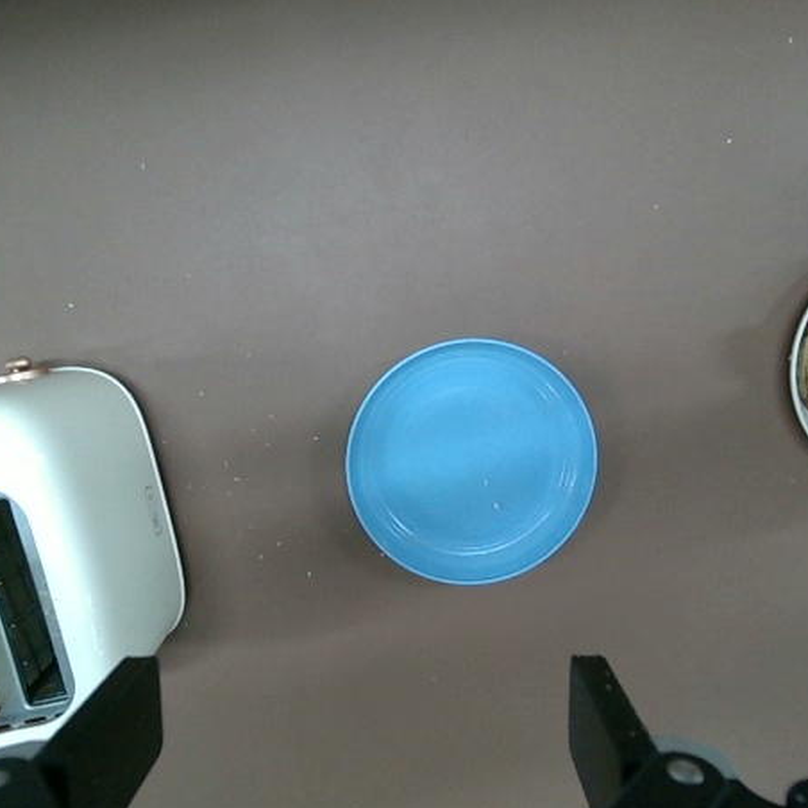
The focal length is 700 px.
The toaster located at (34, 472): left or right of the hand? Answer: Left, I think.
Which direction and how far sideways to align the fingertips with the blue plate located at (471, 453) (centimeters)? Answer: Roughly 5.7 cm to the right for the blue plate located at (471, 453).
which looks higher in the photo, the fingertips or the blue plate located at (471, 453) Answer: The blue plate located at (471, 453) is higher in the photo.
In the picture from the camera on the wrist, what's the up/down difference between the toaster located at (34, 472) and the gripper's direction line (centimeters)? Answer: Moving 0.5 cm up aligns it.
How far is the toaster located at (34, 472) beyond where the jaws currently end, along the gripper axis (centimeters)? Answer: Roughly 23.1 cm ahead of the tips.
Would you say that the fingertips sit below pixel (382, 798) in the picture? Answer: No.
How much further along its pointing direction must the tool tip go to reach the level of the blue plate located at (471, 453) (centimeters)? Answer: Approximately 39.6 cm.
